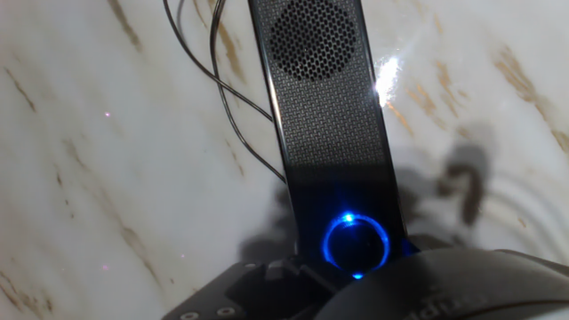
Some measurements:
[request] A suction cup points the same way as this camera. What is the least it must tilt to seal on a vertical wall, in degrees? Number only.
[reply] 82
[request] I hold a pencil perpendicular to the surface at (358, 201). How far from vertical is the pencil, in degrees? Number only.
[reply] 2
